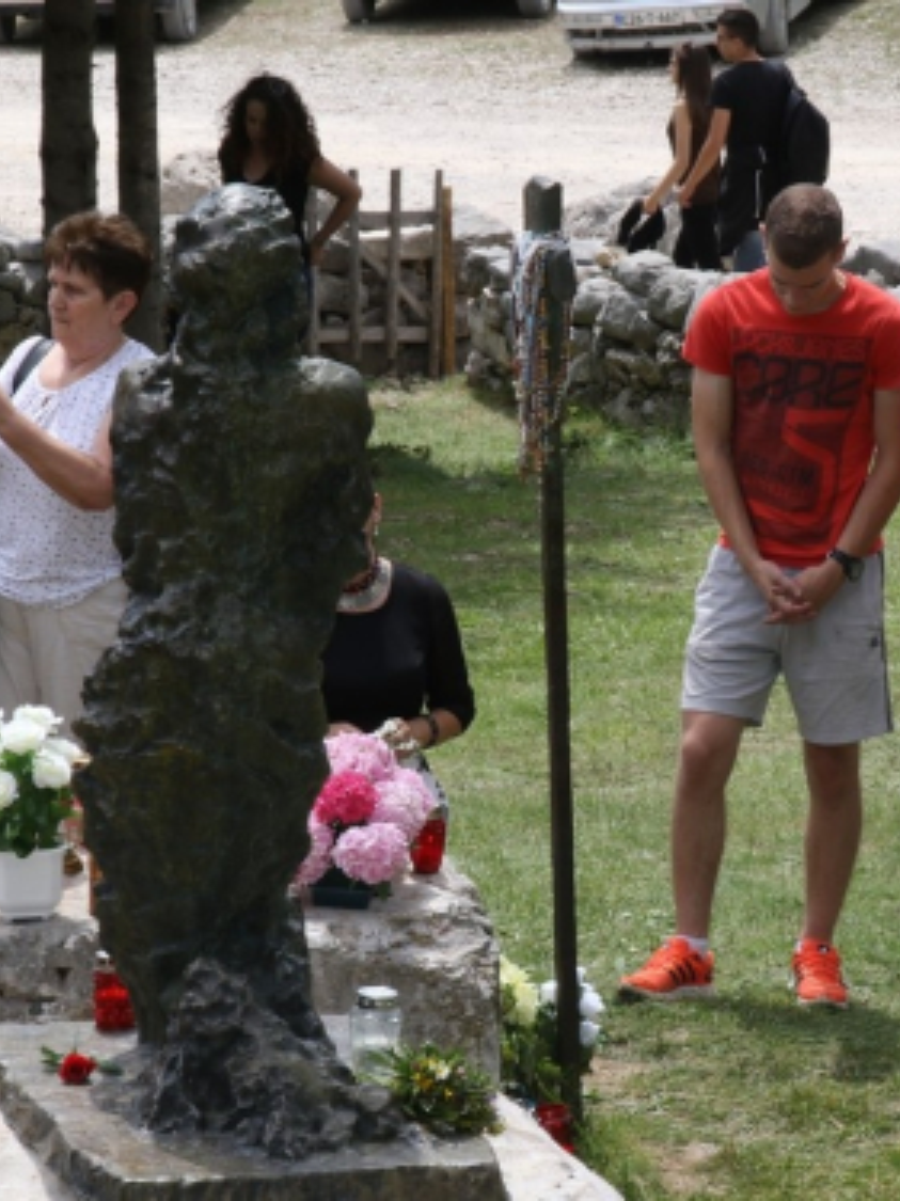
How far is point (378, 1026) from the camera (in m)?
9.836
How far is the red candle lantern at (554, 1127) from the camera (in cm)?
1164.1
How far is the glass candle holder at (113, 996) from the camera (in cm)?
1000.8
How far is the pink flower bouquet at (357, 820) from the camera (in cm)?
1137.5
